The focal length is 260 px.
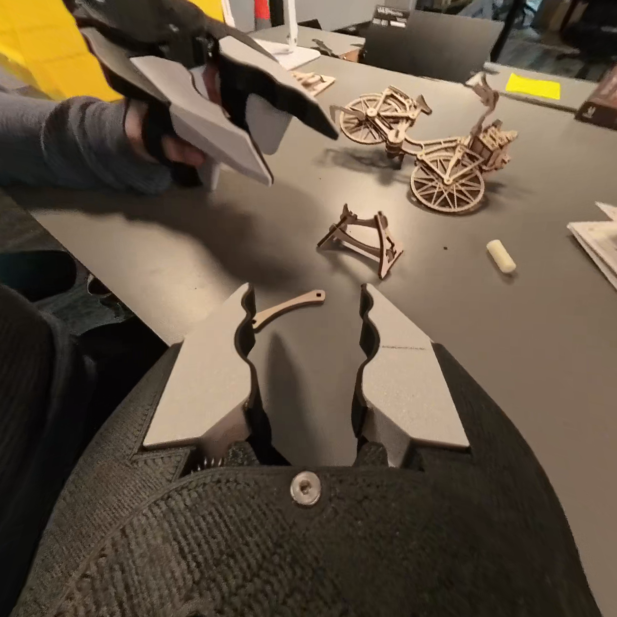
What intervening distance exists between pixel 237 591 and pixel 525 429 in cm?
15.7

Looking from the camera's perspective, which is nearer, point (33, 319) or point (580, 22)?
point (33, 319)

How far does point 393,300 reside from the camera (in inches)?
7.12

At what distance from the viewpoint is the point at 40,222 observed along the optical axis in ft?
0.732

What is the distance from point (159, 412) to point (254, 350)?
0.294 feet

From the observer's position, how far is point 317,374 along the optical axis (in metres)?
0.150

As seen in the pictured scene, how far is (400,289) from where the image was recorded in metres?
0.186

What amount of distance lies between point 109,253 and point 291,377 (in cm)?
17.7

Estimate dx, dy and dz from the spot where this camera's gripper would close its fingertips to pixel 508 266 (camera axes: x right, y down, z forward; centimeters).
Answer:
(14.8, -1.7, 3.7)

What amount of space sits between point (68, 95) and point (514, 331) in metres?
0.546

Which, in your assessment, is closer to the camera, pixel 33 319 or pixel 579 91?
pixel 33 319

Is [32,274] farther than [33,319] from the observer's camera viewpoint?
Yes

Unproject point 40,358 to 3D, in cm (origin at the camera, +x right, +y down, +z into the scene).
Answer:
(-17.4, 3.2, 16.8)

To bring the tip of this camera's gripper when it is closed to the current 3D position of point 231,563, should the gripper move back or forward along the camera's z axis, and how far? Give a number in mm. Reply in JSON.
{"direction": "back", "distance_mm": 112}

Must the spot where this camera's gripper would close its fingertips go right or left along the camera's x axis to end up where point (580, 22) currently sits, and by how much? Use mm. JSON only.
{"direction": "right", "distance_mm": 1857}

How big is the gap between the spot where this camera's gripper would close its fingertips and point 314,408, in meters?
0.069

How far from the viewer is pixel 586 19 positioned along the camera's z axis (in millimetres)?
1765

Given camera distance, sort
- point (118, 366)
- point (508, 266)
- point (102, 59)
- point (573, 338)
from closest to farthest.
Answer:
point (102, 59), point (573, 338), point (508, 266), point (118, 366)

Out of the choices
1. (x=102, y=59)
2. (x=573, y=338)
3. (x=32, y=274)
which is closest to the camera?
(x=102, y=59)

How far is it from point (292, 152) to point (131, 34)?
0.565 feet

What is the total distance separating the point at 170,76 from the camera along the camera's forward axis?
14.8 centimetres

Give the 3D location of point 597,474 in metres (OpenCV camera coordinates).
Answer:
(0.138, 0.079, 0.123)

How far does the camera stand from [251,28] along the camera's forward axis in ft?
8.002

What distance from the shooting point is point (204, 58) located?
17.8 centimetres

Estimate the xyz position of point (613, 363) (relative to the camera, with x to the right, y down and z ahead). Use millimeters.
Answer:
(183, 33, 155)

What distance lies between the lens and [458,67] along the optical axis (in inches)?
19.22

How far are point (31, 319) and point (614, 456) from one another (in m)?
0.354
